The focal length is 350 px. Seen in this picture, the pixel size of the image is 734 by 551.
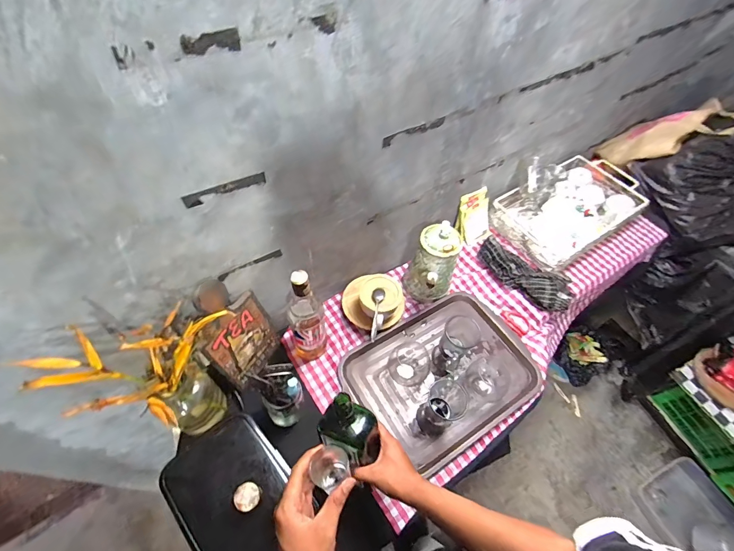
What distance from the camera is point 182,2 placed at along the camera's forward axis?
332 mm

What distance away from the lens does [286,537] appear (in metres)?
0.380

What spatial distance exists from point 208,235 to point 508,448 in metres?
1.447

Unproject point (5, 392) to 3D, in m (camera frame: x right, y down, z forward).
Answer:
(-0.570, 0.183, 0.551)

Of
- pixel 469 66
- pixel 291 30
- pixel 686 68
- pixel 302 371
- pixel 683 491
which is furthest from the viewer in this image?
pixel 683 491

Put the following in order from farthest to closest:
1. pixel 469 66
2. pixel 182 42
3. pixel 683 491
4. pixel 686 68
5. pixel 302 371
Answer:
1. pixel 683 491
2. pixel 686 68
3. pixel 302 371
4. pixel 469 66
5. pixel 182 42

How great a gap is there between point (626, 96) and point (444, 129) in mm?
886

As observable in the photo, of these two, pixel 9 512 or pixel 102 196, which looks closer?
pixel 102 196

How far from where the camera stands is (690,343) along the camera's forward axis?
4.443ft

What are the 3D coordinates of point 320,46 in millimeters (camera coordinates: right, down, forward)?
(-59, -285, 437)

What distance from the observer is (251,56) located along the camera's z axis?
15.72 inches

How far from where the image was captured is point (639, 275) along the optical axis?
4.061 ft

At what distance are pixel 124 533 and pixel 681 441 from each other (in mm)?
2190

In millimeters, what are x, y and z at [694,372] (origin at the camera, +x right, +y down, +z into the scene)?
(1145, 340, 1224)

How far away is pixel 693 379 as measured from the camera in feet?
4.004

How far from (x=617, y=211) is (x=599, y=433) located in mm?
1020

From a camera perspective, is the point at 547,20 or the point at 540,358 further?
the point at 540,358

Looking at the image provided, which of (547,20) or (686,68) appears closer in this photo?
(547,20)

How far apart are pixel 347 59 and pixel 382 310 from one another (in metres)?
0.493

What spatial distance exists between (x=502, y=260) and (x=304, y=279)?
0.582 metres

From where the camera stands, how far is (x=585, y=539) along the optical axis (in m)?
0.368

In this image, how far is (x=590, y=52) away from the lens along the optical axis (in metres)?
0.792

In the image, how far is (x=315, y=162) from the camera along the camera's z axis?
567 millimetres
